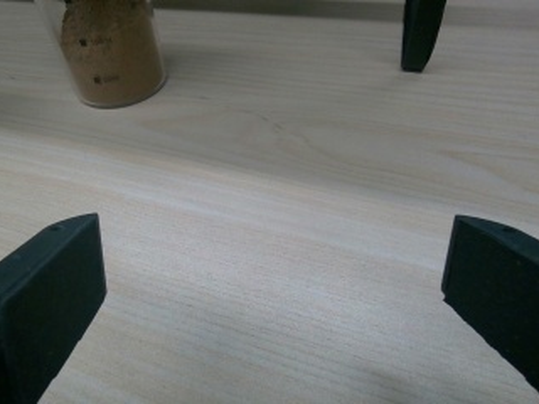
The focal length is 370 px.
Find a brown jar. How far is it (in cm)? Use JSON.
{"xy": [112, 51], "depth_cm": 31.5}
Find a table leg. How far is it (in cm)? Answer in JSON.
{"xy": [421, 31], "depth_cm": 31.3}
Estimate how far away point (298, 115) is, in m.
0.32
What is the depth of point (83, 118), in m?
0.34
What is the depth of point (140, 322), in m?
0.19
